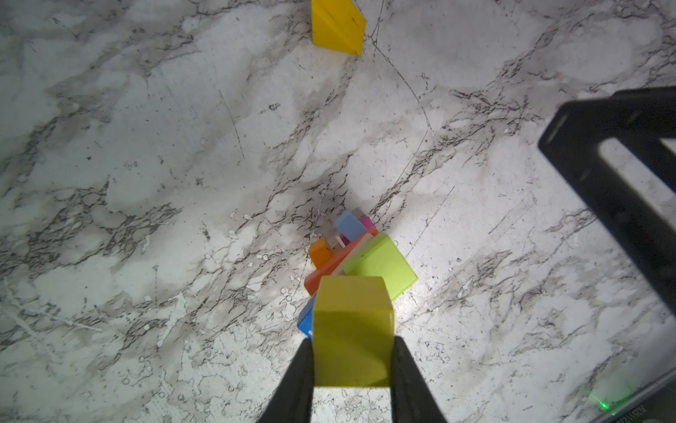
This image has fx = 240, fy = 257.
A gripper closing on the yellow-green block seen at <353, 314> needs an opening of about 0.03m.
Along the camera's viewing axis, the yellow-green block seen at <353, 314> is 0.08m out.
